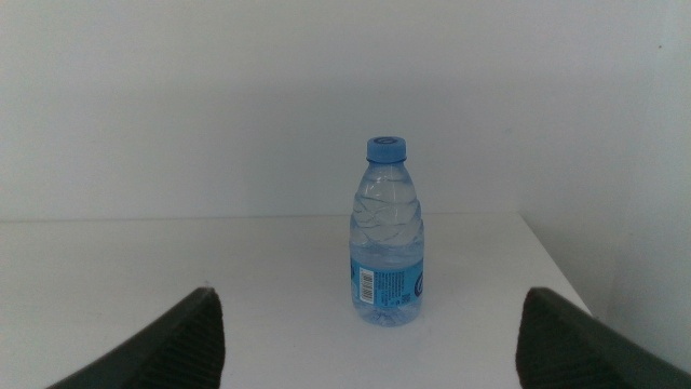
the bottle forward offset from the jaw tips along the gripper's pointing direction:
0.260 metres
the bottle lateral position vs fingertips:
Right 0.028 metres
